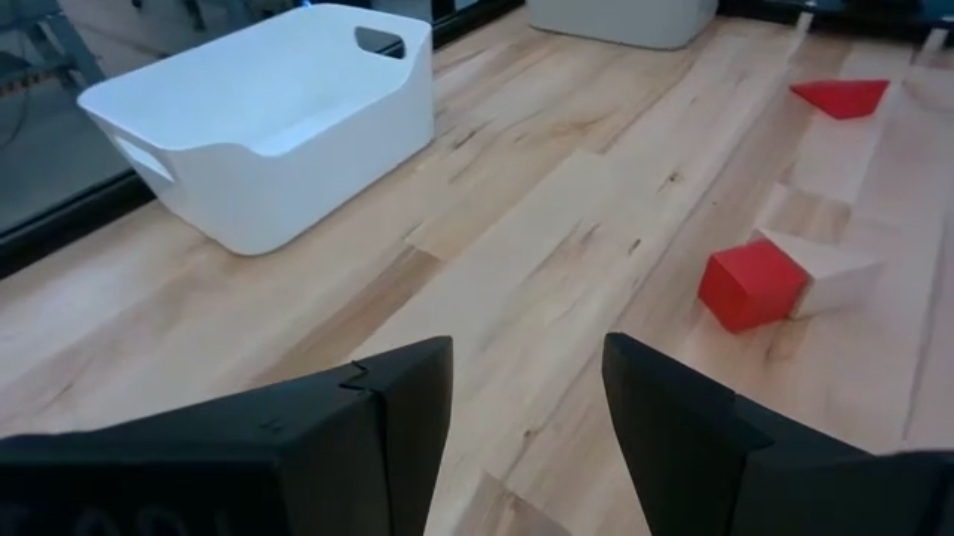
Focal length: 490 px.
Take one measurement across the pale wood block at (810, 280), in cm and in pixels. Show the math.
Real size ≈ 3.8 cm
Edge pixels: (801, 318), (820, 243)
Size in pixels = √((820 - 801)² + (318 - 243)²) = 77 px
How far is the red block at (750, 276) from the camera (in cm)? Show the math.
Real size ≈ 3.8 cm
Edge pixels: (742, 246), (764, 322)
Size in pixels = √((764 - 742)² + (322 - 246)²) = 79 px
Distance from the camera = focal length · real size / size in pixels = 490 · 3.8 / 79 = 23.6 cm
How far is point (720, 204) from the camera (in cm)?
30.5
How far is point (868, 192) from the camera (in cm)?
30.3
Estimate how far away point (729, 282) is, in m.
0.23
